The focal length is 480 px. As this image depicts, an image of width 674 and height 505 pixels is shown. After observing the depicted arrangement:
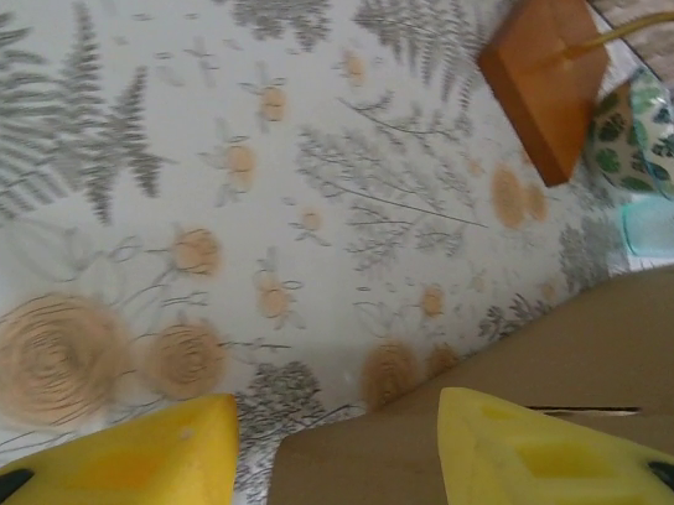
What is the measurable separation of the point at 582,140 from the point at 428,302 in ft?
0.80

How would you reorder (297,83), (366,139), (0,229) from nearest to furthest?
(0,229) → (297,83) → (366,139)

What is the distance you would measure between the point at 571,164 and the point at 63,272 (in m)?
0.36

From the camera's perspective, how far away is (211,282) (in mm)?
182

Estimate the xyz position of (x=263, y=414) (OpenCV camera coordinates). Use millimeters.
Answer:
(-29, 63, 189)

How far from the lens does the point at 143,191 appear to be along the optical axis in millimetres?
170

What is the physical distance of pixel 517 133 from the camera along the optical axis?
363 mm

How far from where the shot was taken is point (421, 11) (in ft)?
1.00

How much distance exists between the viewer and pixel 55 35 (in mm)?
157

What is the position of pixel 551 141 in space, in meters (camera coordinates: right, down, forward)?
(0.162, -0.084, 0.363)

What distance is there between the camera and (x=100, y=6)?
16.8cm

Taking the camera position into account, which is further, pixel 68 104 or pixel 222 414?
pixel 68 104

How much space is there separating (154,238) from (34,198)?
0.04 meters

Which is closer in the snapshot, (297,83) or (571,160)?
(297,83)

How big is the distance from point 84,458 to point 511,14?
1.362ft

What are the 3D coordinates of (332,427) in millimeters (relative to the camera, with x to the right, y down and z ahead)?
(-2, 72, 200)

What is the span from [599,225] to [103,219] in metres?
0.43

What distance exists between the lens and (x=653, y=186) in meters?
0.40

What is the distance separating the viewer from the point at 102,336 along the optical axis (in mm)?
155

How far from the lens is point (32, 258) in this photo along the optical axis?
0.14 m

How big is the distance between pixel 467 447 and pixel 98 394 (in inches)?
4.85

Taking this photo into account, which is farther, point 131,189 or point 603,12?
point 603,12

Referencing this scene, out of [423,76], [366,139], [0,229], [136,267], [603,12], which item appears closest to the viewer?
[0,229]
